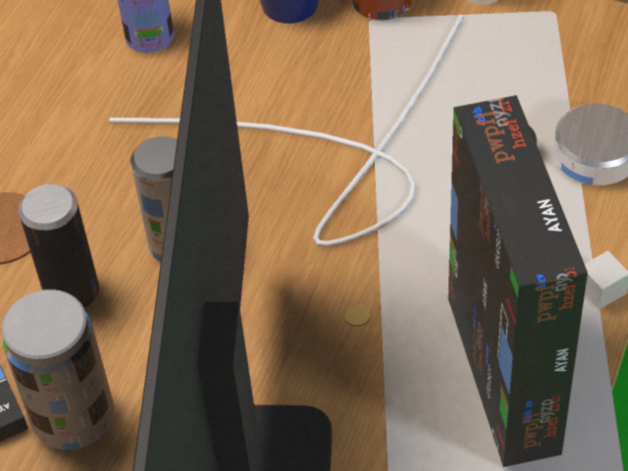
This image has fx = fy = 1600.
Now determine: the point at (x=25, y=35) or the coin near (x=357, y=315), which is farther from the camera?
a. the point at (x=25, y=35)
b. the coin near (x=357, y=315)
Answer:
a
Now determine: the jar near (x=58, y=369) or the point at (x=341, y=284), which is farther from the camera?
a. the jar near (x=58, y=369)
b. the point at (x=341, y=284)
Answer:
b
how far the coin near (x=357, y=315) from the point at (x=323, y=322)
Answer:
0.03 m
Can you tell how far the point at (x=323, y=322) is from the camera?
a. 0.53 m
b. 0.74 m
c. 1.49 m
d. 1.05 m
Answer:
c
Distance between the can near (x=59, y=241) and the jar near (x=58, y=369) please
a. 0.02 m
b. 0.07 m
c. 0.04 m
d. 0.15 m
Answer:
d
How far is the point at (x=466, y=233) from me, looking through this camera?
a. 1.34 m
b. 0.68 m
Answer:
a
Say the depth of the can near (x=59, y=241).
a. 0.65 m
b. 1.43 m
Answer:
b
